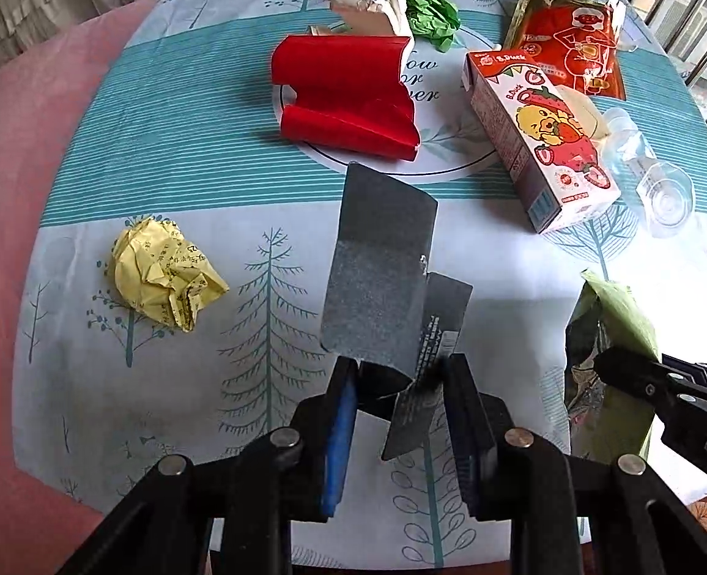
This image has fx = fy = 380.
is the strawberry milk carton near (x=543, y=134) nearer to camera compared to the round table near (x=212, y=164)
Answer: yes
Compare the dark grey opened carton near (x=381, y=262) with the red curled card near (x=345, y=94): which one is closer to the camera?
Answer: the dark grey opened carton
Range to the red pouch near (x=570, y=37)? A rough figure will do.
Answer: 24 centimeters
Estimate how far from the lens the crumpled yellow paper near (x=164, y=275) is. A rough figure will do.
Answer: 18 centimeters
